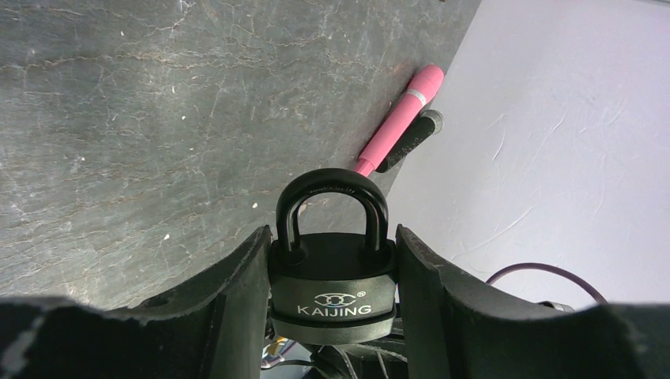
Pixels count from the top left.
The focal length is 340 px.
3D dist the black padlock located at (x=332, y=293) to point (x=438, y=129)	59.4 cm
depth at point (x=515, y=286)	71.5 cm
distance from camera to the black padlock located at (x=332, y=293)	13.6 cm
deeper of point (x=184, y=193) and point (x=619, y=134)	point (x=619, y=134)
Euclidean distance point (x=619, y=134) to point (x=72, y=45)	81.6 cm
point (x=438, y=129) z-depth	67.3 cm
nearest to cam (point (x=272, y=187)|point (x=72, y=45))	point (x=72, y=45)
